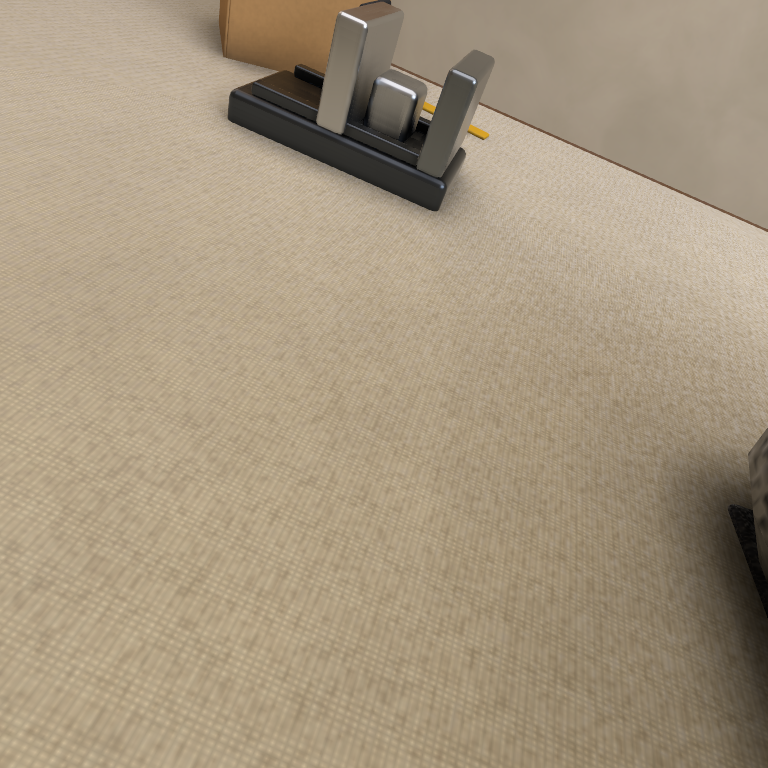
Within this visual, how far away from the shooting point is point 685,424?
1.192 ft

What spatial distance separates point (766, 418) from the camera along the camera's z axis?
0.403m

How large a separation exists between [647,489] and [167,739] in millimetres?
272

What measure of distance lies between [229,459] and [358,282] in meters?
0.175

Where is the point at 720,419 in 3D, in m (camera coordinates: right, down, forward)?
(0.252, 0.027, 0.382)

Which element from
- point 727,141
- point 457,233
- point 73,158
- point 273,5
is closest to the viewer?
point 73,158

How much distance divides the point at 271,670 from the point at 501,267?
361 mm

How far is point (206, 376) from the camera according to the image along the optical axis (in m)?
0.262

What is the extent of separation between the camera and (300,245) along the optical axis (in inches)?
14.65

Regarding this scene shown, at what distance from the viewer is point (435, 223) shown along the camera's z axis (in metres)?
0.464

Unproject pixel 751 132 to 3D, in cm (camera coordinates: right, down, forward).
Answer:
(145.4, -99.5, 201.6)

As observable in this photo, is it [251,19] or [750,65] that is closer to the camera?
[251,19]

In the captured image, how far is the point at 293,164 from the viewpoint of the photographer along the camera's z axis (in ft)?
1.505

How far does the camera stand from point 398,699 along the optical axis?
0.612ft

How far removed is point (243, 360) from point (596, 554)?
0.211 m

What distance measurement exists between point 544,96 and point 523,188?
1.895 m

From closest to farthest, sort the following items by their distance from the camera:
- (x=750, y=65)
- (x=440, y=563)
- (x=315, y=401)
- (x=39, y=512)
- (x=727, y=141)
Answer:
(x=39, y=512) → (x=440, y=563) → (x=315, y=401) → (x=750, y=65) → (x=727, y=141)

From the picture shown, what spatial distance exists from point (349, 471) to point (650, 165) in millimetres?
2459

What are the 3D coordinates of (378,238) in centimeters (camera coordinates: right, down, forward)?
(-0.4, -11.8, 41.4)

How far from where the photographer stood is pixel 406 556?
8.93 inches

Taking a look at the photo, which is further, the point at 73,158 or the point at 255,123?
the point at 255,123

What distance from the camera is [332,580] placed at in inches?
8.24

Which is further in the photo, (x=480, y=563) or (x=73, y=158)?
(x=73, y=158)
